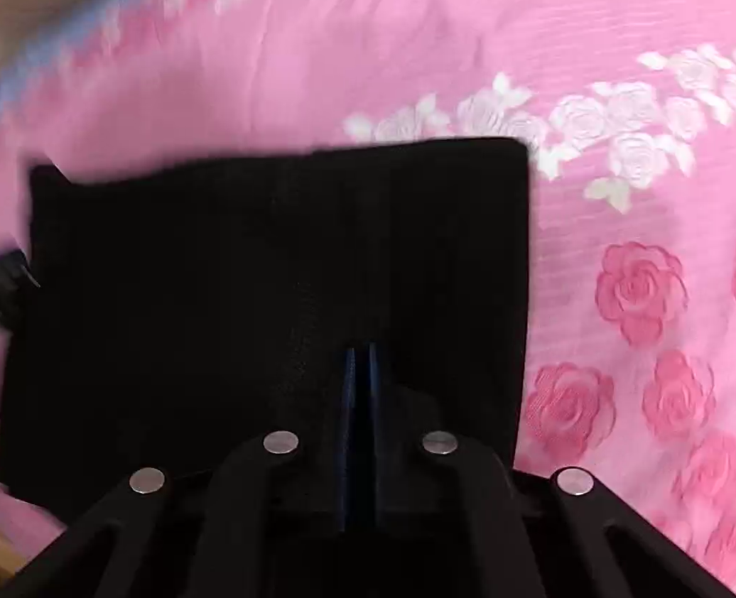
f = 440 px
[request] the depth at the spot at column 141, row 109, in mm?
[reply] Roughly 268 millimeters from the viewpoint.
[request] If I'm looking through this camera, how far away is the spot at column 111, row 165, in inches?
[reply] 10.4 inches from the camera.
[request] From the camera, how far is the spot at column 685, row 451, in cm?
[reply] Close to 12.0 centimeters.
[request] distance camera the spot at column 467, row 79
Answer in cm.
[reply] I'd say 17.8 centimeters.
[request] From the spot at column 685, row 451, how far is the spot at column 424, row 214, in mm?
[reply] About 138 millimeters.
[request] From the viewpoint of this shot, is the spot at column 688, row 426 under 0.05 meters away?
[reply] No.
